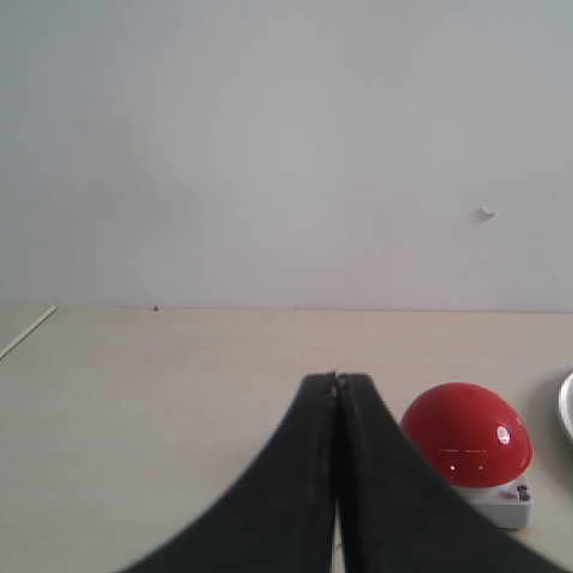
Horizontally, the red button is offset from the gripper to the right.
The z-distance from the camera to the red button is forty centimetres.
The gripper-frame vertical offset from the gripper line to the red button comes out to eighteen centimetres down.
